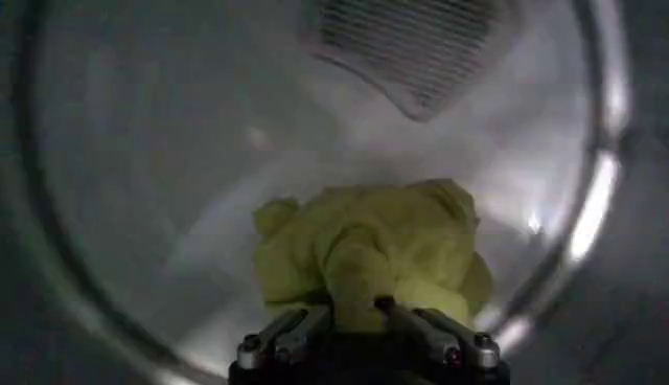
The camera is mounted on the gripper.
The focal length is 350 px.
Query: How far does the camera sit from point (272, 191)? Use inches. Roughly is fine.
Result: It's 10 in away.
